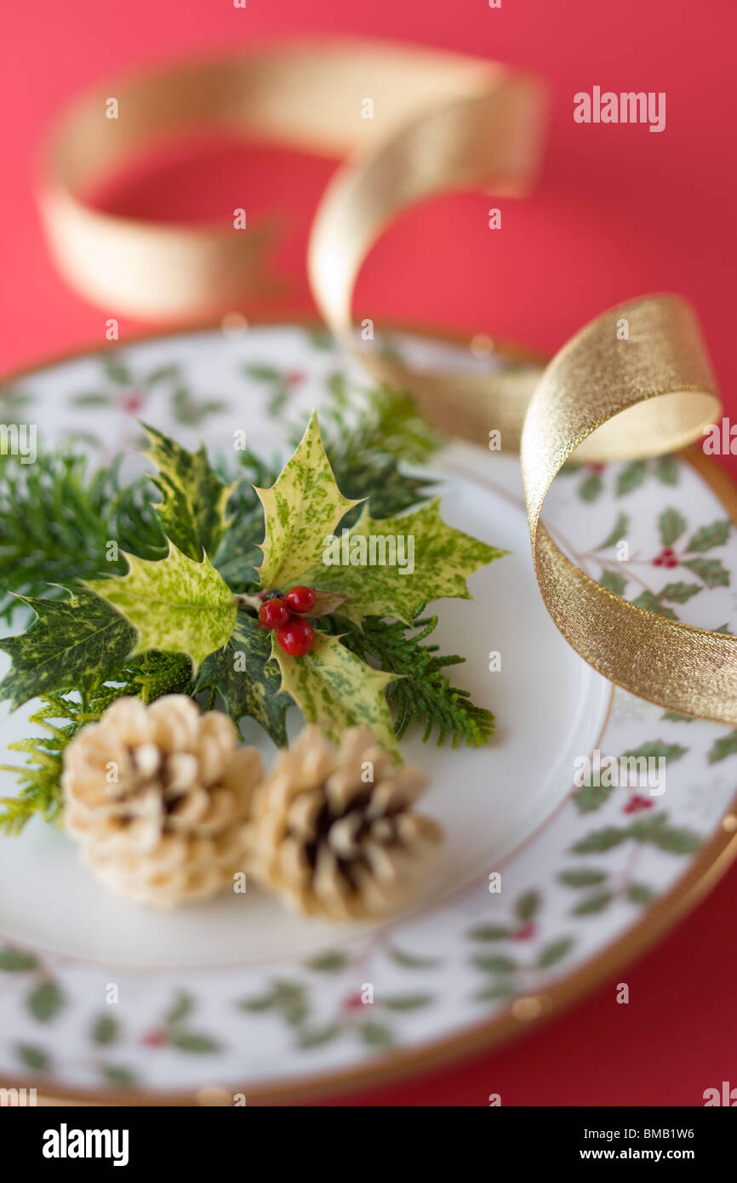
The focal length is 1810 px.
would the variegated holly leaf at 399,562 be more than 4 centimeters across no
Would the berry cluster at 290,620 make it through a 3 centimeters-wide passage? yes
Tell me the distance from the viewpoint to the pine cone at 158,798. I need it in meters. 0.343
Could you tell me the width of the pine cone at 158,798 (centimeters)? 3.9
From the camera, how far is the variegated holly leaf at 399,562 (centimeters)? 38.6
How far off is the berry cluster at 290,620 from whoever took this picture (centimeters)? 38.3
